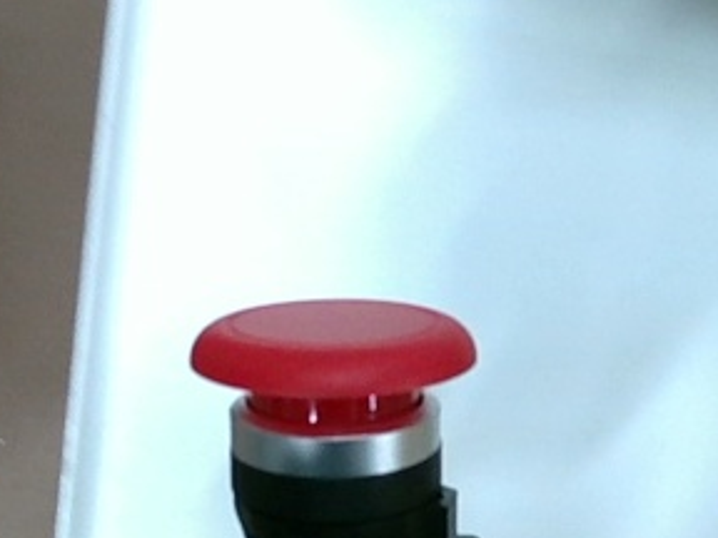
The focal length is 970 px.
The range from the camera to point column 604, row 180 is 10 inches.
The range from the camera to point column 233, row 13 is 9 inches.
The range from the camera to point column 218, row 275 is 9 inches.
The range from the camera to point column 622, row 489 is 10 inches.
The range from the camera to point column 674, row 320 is 10 inches.
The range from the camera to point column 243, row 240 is 9 inches.
